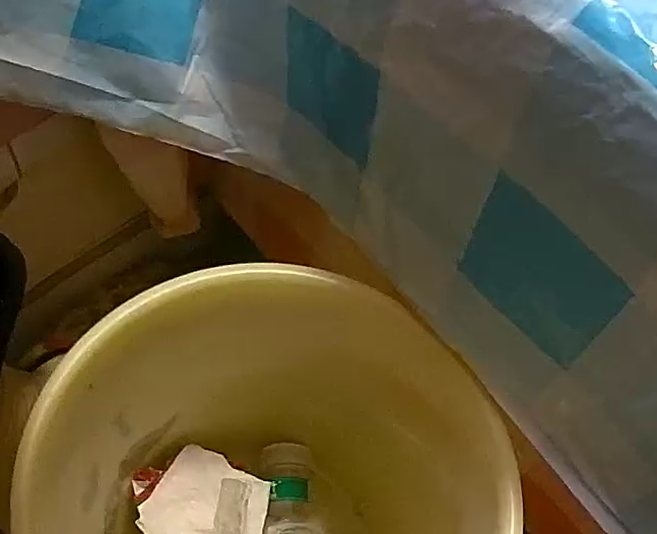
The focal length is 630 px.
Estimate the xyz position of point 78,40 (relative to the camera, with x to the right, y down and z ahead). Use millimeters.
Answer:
(-110, -107, 254)

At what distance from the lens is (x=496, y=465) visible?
0.830ft

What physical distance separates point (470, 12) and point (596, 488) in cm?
18.0

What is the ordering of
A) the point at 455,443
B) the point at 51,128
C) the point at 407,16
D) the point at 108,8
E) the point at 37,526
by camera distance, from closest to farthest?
the point at 407,16 < the point at 37,526 < the point at 108,8 < the point at 455,443 < the point at 51,128

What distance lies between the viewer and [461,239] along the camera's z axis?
22.4 cm

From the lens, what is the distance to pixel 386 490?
386 mm

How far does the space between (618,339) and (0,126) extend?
31.1 centimetres

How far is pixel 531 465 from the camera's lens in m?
0.272

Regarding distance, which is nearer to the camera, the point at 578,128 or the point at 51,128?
the point at 578,128

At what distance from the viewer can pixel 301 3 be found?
227 millimetres

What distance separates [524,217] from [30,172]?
0.965ft

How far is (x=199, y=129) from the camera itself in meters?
0.291

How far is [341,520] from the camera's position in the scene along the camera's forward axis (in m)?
0.434

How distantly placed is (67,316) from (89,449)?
8.46 inches

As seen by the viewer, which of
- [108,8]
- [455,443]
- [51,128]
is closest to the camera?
[108,8]

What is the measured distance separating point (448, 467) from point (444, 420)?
0.027 metres

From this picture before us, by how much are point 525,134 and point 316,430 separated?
0.298 metres

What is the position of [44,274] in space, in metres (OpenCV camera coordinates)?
(-0.213, -0.003, 0.439)

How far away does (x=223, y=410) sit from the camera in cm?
40.1

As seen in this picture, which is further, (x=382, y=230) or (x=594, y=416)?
(x=382, y=230)

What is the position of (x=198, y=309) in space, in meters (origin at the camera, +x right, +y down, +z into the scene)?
(-0.062, 0.019, 0.296)

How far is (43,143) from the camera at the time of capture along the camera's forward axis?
343 mm

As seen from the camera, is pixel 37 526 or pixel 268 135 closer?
pixel 37 526
